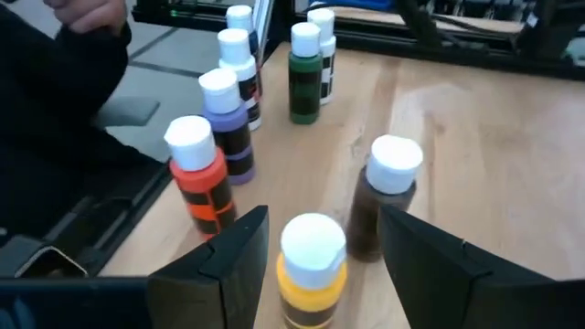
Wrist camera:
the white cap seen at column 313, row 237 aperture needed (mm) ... 25
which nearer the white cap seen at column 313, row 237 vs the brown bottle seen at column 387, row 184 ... white cap
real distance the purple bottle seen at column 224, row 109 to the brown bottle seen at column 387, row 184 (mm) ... 123
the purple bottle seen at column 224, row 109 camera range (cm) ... 21.0
